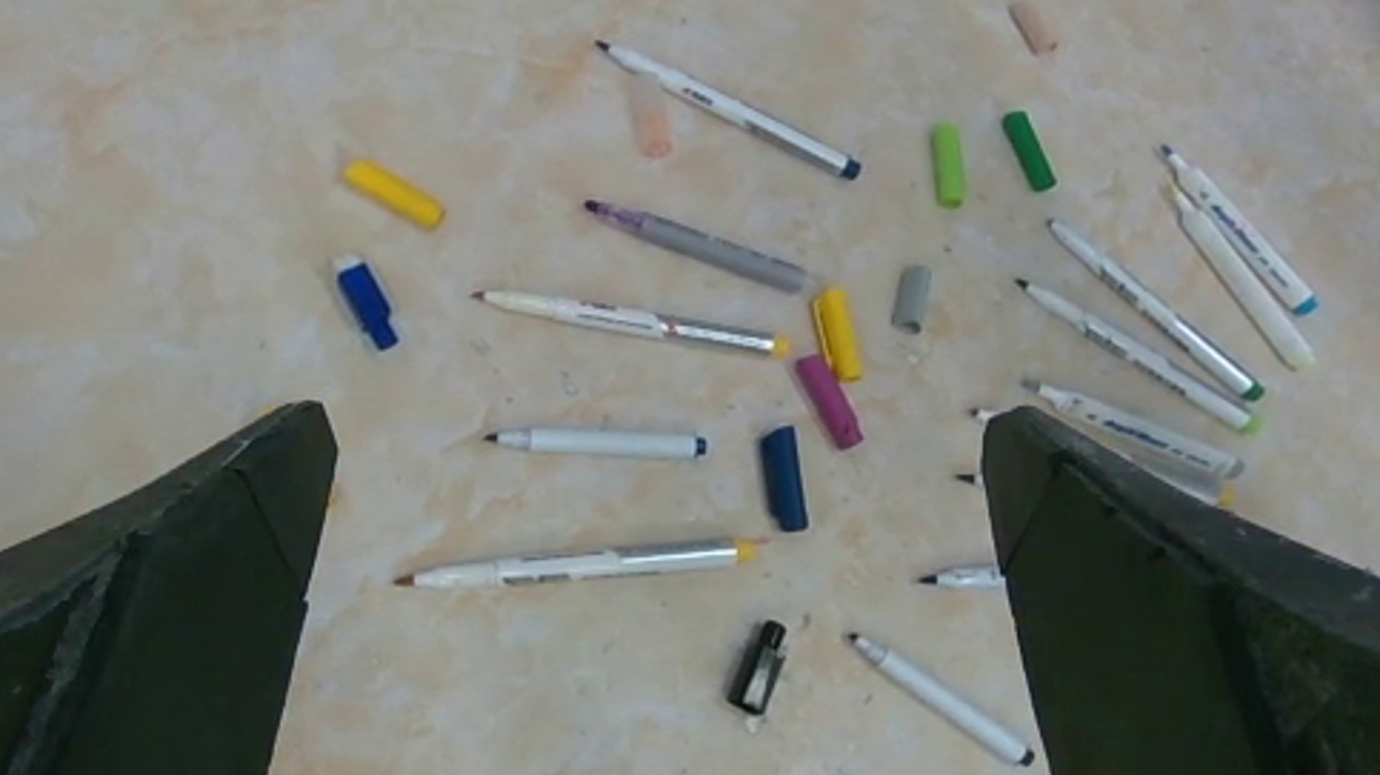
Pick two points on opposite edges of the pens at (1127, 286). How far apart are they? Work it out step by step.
Real span: about 12.9 cm
Endpoints: (1050, 220), (1259, 398)
Apparent span = sqrt((1259 - 1050)^2 + (398 - 220)^2) = 275 px
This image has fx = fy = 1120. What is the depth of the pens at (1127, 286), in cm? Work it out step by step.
Depth = focal length * real span / apparent span = 1120 * 12.9 / 275 = 52.5 cm
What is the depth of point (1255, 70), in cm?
63.6
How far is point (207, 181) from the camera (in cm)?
44.2
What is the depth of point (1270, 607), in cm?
8.1
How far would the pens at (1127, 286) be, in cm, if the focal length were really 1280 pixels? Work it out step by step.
Depth = focal length * real span / apparent span = 1280 * 12.9 / 275 = 60.0 cm
